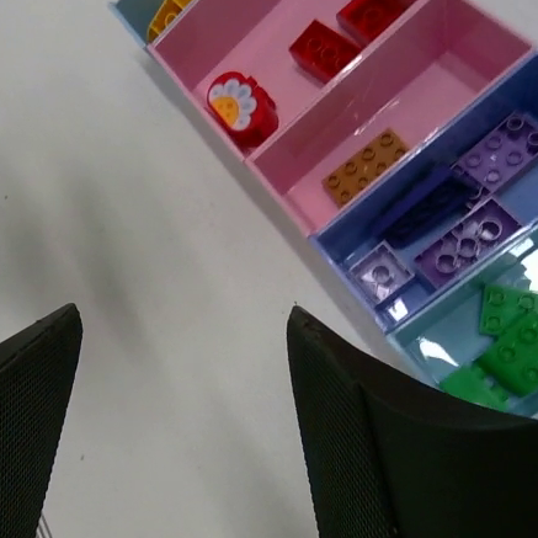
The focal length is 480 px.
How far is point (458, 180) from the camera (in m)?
0.298
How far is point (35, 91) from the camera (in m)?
0.579
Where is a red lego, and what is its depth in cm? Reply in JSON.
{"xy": [321, 51], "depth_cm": 38.2}
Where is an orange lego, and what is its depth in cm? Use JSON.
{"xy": [388, 149], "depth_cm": 35.3}
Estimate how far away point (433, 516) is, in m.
0.062
